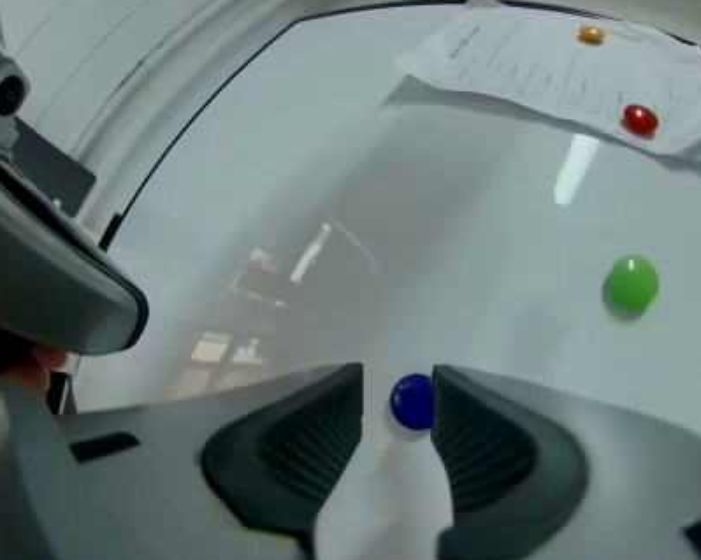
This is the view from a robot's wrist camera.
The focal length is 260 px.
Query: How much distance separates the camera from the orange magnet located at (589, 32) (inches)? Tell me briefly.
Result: Somewhere near 5.3 inches.
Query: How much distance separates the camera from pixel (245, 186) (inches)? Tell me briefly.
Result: Somewhere near 10.7 inches.
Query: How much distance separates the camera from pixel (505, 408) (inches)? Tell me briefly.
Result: Somewhere near 2.8 inches.
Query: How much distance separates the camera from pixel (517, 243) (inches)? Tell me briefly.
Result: Somewhere near 5.4 inches.
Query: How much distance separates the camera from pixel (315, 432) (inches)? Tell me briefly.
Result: Somewhere near 3.2 inches.
